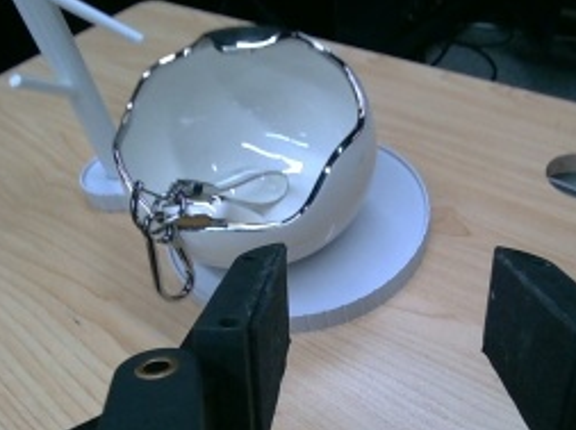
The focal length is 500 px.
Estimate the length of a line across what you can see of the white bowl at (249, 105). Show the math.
True span ~ 13.1 cm
Edges: (115, 158), (375, 133)
Span in pixels = sqrt((375 - 115)**2 + (158 - 133)**2) = 261 px
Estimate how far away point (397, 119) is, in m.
0.40
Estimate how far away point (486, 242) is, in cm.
30.6
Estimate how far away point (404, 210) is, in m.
0.31
